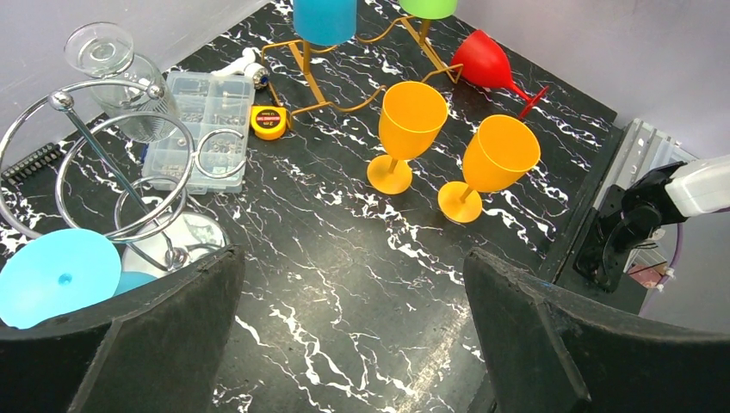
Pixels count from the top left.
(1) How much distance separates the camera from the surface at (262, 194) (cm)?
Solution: 56.9 cm
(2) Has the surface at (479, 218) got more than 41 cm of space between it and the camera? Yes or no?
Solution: yes
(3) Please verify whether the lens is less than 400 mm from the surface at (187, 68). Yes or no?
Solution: no
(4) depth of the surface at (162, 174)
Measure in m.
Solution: 0.523 m
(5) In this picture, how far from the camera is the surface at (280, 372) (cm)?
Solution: 46.7 cm
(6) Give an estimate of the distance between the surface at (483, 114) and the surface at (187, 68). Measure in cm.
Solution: 54.8 cm
